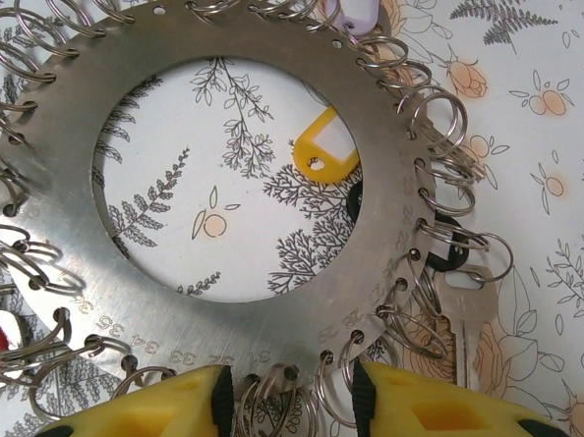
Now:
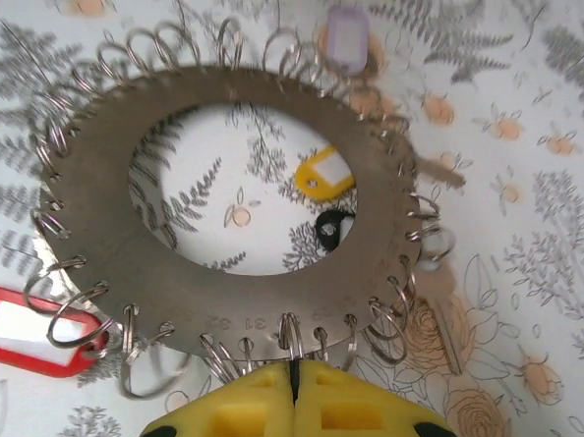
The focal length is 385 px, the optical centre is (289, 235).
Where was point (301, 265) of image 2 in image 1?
[291, 287]
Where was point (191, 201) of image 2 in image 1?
[148, 206]
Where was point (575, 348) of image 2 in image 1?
out of view
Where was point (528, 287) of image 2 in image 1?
[575, 305]
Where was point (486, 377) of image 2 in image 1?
hidden
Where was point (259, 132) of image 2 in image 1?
[239, 110]
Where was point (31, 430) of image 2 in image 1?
out of view
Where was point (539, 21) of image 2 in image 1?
out of view
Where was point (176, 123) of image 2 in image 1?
[130, 101]
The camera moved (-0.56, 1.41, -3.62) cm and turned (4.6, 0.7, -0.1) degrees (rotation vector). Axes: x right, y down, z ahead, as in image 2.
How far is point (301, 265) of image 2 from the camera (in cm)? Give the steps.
Match in image 1: (291, 287)
Lens distortion: small
Corrected for the turn = (291, 287) rotated by (-4.6, -0.7, 0.1) degrees = (286, 319)
Parallax in y = 319 - 265 = 54 px
Pixels from centre = 319 - 235 = 84 px
Depth = (focal length * move down - pixels from centre * move ahead) / parallax = (385 * 1.41 - 84 * (-3.62)) / 54 = (542.85 - (-304.08)) / 54 = 846.93 / 54 = 15.7 cm
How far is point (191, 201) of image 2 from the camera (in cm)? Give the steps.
Match in image 1: (148, 206)
Lens distortion: small
Corrected for the turn = (148, 206) rotated by (-4.6, -0.7, 0.1) degrees = (143, 237)
Parallax in x = 143 - 191 = -48 px
Pixels from centre = 143 - 289 = -146 px
Depth = (focal length * move right - pixels from centre * move ahead) / parallax = (385 * (-0.56) - (-146) * (-3.62)) / (-48) = (-215.6 - 528.52) / (-48) = -744.12 / (-48) = 15.5 cm
